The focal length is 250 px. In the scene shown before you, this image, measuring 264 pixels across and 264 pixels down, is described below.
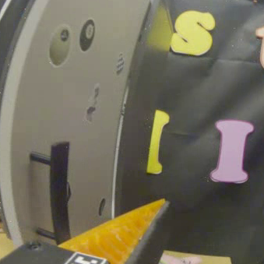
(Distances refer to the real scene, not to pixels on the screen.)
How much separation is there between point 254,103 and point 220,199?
1.617 ft

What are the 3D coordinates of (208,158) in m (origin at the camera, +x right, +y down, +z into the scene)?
(0.311, 0.129, 1.005)

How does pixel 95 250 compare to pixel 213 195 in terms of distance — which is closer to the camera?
pixel 95 250

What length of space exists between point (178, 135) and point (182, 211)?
15.26 inches

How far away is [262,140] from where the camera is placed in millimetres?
910

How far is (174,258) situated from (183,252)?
0.364m

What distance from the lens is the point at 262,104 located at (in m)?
0.903

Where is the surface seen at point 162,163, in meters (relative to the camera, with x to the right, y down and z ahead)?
(0.127, 0.154, 1.083)

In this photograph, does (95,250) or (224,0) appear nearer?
(95,250)

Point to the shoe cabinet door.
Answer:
(73,86)

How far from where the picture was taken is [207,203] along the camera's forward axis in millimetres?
1012

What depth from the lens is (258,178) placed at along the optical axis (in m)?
0.925

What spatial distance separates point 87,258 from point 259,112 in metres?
0.986

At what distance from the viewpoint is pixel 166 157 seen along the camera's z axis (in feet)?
3.526

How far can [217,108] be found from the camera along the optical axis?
0.984 meters

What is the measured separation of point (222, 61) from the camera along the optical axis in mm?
969

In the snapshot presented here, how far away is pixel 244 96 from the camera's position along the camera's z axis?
3.082 feet
